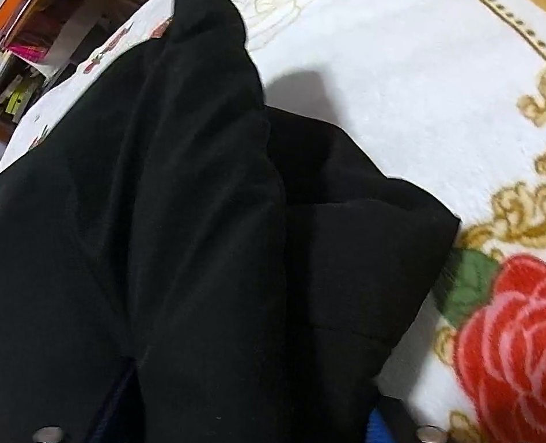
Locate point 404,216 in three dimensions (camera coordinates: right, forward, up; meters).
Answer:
(0.044, 0.114, 0.003)

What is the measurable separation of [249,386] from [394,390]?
55mm

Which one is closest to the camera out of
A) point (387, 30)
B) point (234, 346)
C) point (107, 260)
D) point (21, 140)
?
point (234, 346)

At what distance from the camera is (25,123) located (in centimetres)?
92.6

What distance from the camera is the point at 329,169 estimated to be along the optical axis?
148 millimetres

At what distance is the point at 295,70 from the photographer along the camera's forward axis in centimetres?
21.7

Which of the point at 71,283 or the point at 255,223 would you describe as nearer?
the point at 255,223

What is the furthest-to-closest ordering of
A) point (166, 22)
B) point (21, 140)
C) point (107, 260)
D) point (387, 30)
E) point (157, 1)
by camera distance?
point (21, 140)
point (157, 1)
point (166, 22)
point (387, 30)
point (107, 260)

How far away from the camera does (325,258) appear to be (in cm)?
11.0

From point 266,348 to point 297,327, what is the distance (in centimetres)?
1.7

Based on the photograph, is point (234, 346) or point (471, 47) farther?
point (471, 47)

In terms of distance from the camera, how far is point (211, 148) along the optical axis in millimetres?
120

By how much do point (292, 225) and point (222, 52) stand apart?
0.08m

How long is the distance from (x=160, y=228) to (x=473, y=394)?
0.379ft

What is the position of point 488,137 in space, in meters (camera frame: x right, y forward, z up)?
(0.091, 0.127, 0.039)

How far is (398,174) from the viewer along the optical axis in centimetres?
14.3

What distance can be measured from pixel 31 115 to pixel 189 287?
1.18 metres

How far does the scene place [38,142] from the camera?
29.69 inches

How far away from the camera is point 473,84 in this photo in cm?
14.1

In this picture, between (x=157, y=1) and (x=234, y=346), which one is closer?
(x=234, y=346)

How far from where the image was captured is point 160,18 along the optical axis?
54.4cm

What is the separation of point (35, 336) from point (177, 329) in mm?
84

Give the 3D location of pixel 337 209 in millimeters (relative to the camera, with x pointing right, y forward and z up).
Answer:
(22, 117, 4)
